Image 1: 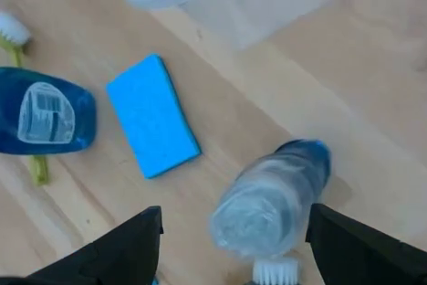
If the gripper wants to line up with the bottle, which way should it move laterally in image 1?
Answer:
Left.
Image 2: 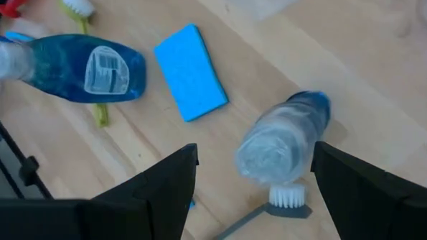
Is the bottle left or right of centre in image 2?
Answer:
Left.
